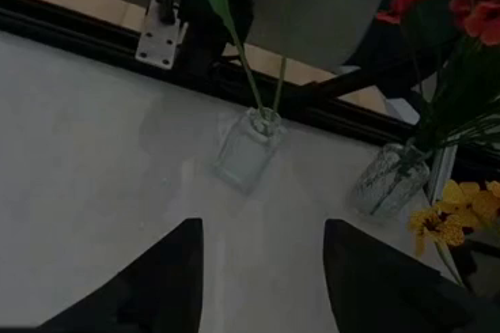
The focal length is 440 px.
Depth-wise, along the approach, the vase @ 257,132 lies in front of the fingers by 36.8 centimetres.
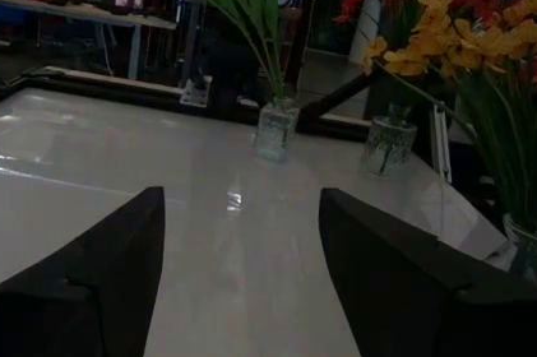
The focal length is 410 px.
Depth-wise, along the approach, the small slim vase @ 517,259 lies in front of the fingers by 17.0 centimetres.
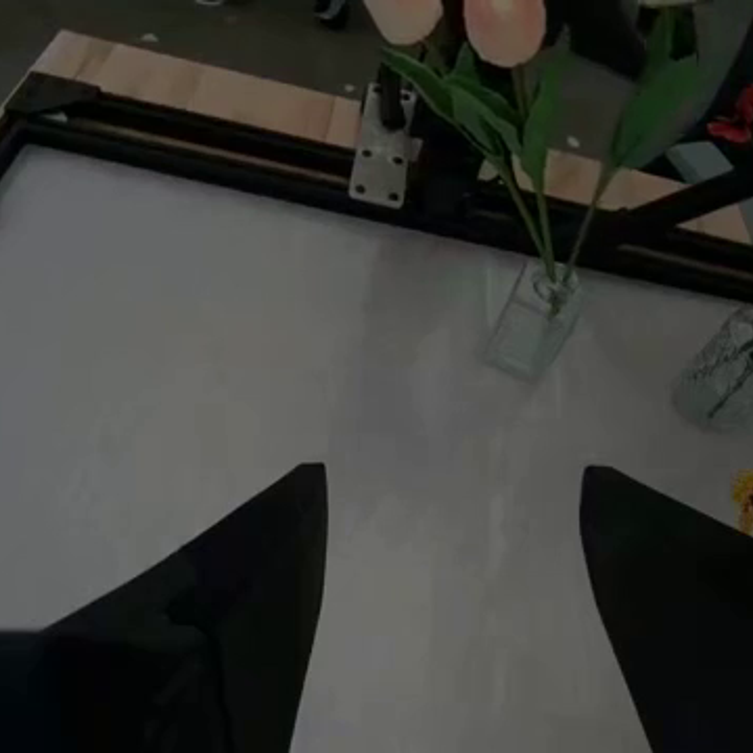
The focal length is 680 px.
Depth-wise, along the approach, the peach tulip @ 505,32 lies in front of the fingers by 21.9 centimetres.
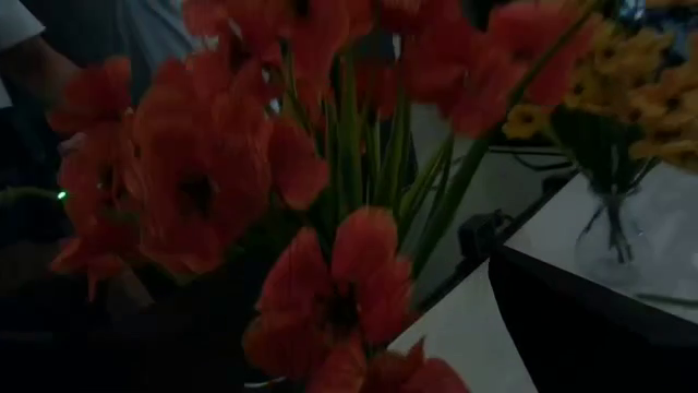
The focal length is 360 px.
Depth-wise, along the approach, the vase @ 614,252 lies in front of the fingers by 24.6 centimetres.
